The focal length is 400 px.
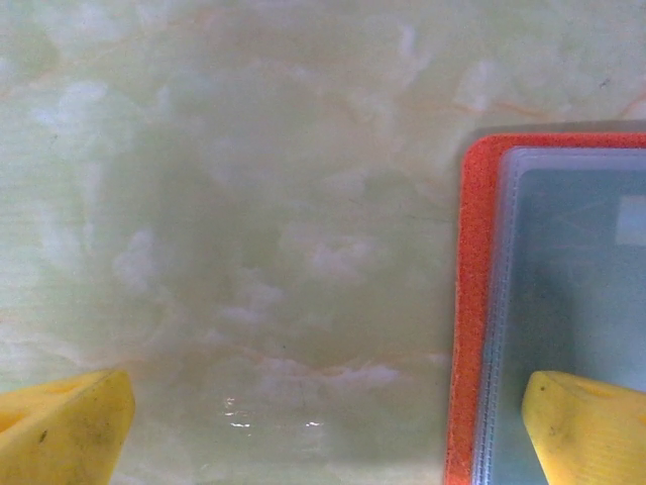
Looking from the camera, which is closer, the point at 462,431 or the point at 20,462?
the point at 20,462

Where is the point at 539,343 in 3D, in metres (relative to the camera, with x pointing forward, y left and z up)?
(0.094, -0.052, -0.024)

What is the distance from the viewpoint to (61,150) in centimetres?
9.7

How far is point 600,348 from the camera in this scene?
9.3 cm

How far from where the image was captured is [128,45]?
9.4 cm

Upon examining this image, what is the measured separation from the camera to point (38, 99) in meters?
0.096

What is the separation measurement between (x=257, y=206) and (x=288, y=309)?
0.087 feet

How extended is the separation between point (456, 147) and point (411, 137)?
11 mm

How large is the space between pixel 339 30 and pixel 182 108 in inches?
1.65

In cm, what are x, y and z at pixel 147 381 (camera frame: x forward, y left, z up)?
(10.2, 4.5, -3.6)

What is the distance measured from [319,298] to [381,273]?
0.054 feet

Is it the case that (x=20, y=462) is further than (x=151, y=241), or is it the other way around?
(x=151, y=241)

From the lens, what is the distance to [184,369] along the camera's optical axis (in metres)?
0.101

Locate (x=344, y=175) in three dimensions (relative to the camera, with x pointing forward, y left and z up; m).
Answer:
(0.096, -0.005, 0.016)

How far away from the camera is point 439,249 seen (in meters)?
0.097

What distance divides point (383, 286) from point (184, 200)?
0.175 feet

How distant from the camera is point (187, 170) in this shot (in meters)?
0.097

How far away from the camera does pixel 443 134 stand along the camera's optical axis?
9.5cm

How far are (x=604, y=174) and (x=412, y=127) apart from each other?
0.145 ft

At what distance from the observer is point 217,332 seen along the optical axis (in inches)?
3.94
